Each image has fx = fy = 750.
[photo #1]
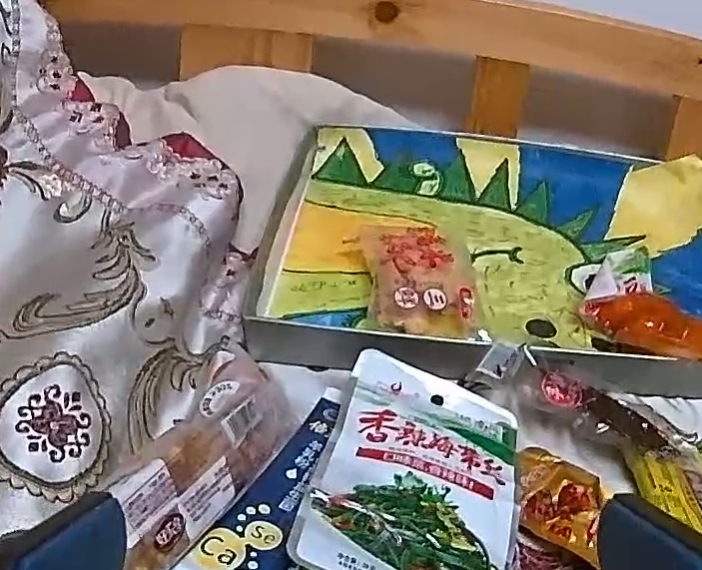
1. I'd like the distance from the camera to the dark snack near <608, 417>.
36.9 cm
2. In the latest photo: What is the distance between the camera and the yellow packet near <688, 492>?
33.7 cm
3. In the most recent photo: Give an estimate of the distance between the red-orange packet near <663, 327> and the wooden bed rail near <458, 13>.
31.9 cm
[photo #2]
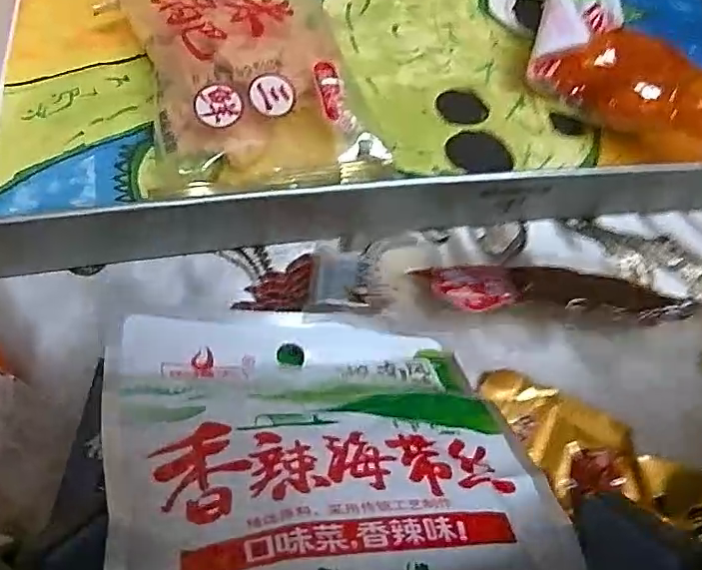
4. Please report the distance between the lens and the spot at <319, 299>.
22.6 cm
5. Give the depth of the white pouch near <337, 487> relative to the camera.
14.4 cm
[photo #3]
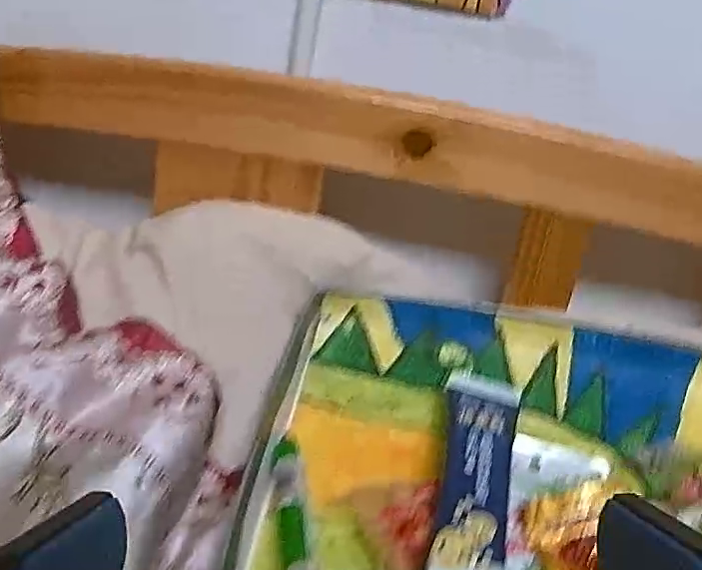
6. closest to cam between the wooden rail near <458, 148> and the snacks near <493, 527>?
the snacks
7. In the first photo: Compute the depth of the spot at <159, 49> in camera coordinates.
63.2 cm
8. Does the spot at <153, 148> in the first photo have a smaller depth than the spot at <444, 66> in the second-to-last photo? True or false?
false
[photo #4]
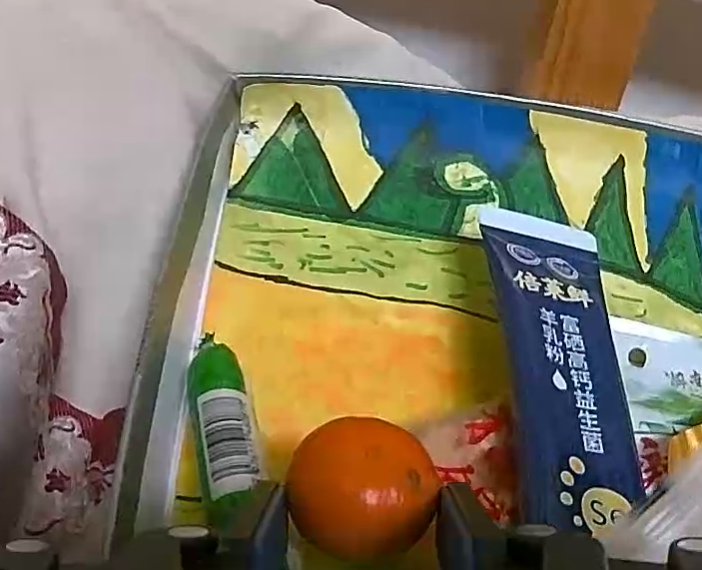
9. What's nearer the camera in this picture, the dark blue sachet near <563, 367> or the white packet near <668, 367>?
the dark blue sachet
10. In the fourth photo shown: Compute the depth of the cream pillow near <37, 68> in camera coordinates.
23.3 cm
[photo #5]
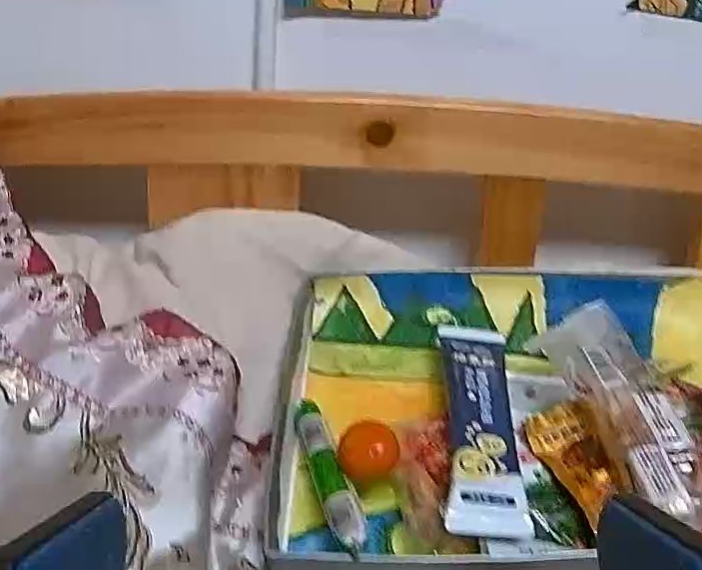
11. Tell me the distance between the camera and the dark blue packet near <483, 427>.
40.4 cm
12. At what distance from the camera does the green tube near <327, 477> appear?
38.3 cm
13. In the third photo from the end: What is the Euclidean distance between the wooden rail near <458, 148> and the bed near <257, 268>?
15.2 cm
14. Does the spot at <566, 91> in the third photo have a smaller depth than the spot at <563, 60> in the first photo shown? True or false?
true
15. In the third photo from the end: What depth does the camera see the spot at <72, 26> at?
52.9 cm
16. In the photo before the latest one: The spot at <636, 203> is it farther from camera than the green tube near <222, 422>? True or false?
true
